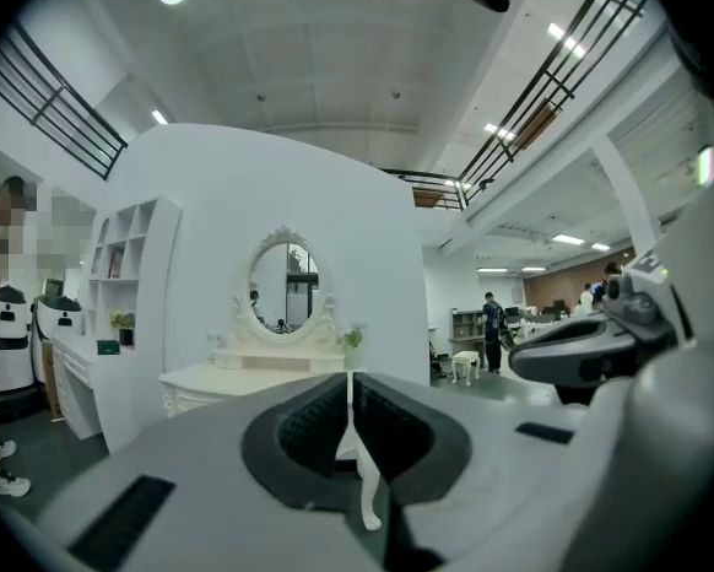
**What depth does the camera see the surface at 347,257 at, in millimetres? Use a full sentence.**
The estimated depth of the surface at 347,257 from the camera is 1151 mm.

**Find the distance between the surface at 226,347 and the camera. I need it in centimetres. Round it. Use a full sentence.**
Measured from the camera, the surface at 226,347 is 95 cm away.

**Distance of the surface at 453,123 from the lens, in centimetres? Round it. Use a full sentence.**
The distance between the lens and the surface at 453,123 is 301 cm.

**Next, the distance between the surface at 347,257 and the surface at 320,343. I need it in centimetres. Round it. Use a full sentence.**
The estimated distance from the surface at 320,343 to the surface at 347,257 is 55 cm.

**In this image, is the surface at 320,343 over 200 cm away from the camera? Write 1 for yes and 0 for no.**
0

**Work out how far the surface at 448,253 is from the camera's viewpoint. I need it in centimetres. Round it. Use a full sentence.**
From the viewpoint of this photo, the surface at 448,253 is 400 cm away.

